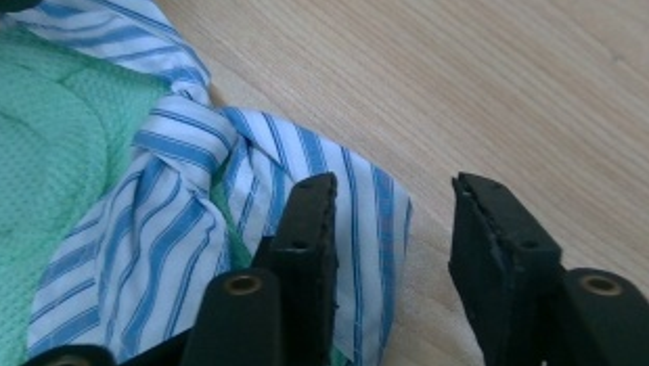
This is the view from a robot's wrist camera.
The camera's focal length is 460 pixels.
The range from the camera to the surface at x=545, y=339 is 7.0 cm.
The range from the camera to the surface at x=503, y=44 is 14.6 cm.
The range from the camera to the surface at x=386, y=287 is 9.3 cm.
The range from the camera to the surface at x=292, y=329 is 7.3 cm.
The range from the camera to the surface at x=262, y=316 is 6.2 cm.
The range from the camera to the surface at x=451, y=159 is 13.6 cm.
